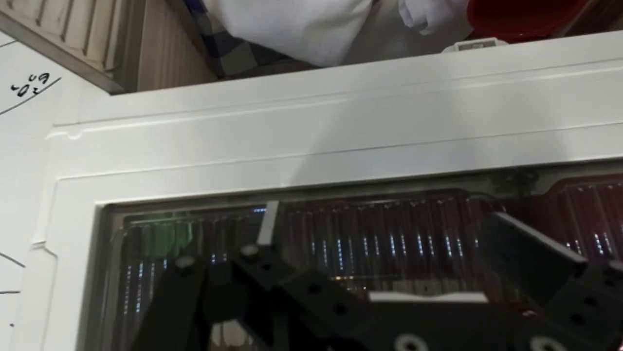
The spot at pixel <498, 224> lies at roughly 14.5 centimeters from the camera.
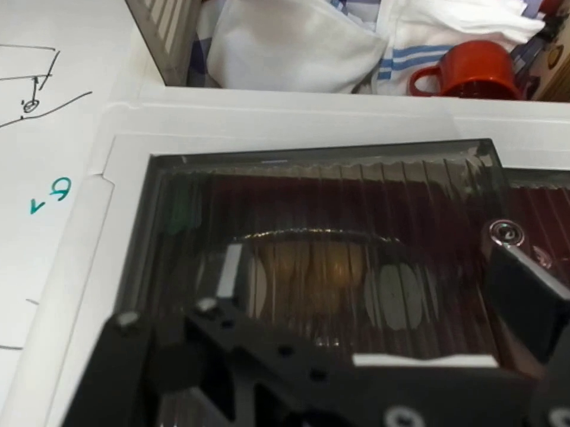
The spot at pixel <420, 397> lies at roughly 8.3 centimeters from the camera.
